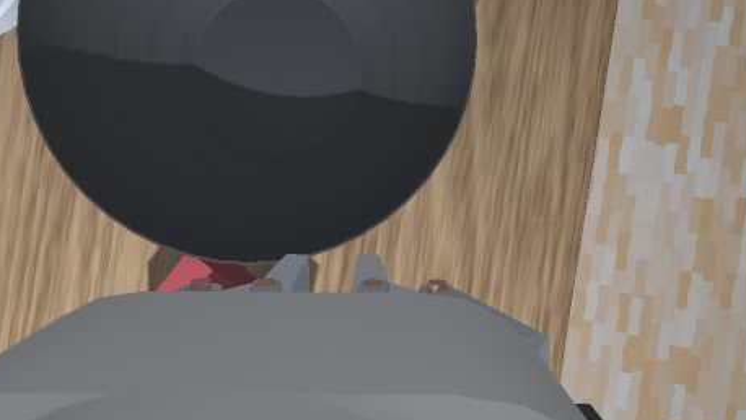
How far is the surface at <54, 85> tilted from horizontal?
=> roughly 76 deg
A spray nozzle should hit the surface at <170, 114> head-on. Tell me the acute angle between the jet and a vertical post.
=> roughly 38 deg
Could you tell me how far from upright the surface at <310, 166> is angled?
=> roughly 55 deg
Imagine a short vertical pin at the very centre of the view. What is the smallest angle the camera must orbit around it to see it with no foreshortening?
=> roughly 85 deg
